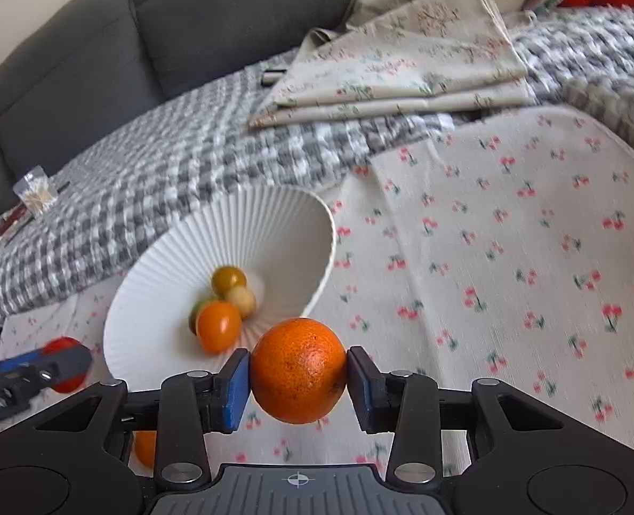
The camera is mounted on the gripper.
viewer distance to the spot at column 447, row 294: 253 millimetres
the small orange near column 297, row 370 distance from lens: 121 millimetres
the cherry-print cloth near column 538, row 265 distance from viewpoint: 230 millimetres
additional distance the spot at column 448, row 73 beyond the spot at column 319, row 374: 249 millimetres
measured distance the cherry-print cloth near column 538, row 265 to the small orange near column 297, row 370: 188 millimetres
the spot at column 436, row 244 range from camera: 286 millimetres
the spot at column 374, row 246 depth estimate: 314 millimetres
